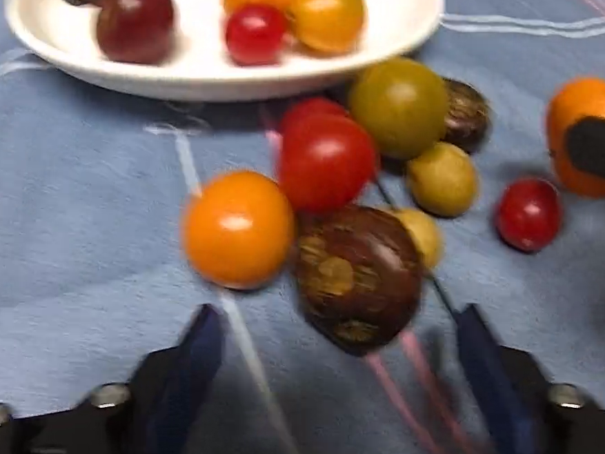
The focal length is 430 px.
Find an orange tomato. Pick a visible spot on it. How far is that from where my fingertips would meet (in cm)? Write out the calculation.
Where the fingertips would meet: pixel (338, 316), depth ≈ 13.1 cm
Orange tomato: pixel (239, 230), depth ≈ 11.7 cm
Forward = object depth - fingertip depth = 11.7 - 13.1 = -1.4 cm
Right of the fingertips ≈ -2.8 cm
Down from the fingertips ≈ -2.8 cm
Total distance = √(forward² + right² + down²) = √((-1.4)² + (-2.8)² + (-2.8)²) = 4.2 cm
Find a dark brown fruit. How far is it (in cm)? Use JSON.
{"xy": [359, 280], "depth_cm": 11.7}
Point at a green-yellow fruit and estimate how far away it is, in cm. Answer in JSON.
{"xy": [399, 107], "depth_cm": 14.8}
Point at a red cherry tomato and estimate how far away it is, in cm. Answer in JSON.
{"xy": [528, 214], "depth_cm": 15.1}
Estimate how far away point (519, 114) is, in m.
0.215
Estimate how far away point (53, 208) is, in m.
0.137
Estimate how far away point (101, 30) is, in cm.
15.1
